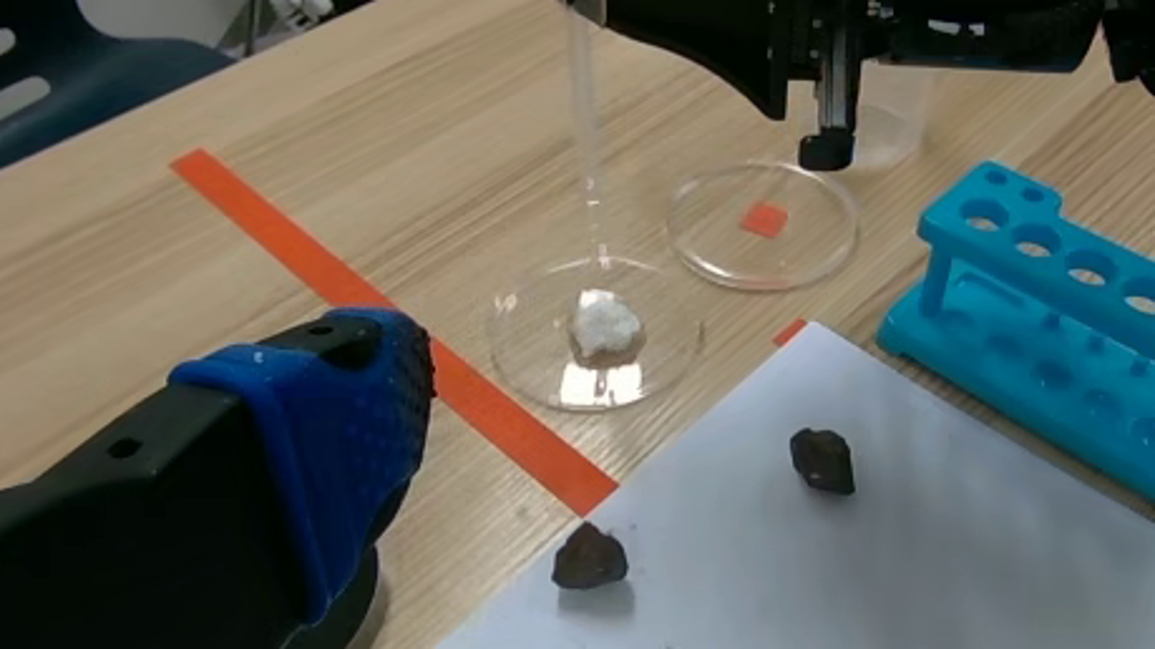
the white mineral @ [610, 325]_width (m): 0.031
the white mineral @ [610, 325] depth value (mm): 422
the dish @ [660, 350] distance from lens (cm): 42.5
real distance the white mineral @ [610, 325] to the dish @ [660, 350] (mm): 24
